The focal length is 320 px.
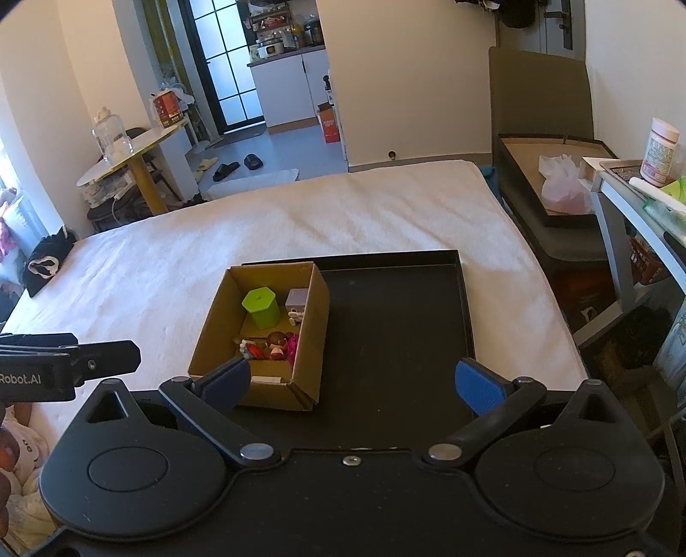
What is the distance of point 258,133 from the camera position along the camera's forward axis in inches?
116.40

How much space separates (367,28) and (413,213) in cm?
129.1

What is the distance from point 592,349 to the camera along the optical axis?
0.687m

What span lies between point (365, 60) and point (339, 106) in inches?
12.28

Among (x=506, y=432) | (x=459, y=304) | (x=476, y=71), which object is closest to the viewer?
(x=506, y=432)

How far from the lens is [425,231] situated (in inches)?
25.90

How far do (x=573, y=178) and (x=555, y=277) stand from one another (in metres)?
0.238

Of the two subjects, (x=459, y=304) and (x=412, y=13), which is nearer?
(x=459, y=304)

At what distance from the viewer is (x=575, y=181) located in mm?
574

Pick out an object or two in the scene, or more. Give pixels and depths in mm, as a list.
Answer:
- small doll (276, 344): 474 mm
- open cardboard box (313, 329): 435 mm
- green hexagonal container (260, 307): 491 mm
- black tray (394, 326): 498 mm

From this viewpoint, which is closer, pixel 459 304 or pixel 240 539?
pixel 240 539

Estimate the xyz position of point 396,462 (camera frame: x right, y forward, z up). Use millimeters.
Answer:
(8, 54, -35)

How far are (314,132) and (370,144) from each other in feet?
3.647

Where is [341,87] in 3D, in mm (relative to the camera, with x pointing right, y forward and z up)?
(-61, 1514, 1062)

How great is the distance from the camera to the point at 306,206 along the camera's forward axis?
810mm

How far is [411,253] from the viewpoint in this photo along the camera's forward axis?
0.560 m

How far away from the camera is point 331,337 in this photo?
1.656 ft

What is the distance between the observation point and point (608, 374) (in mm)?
627
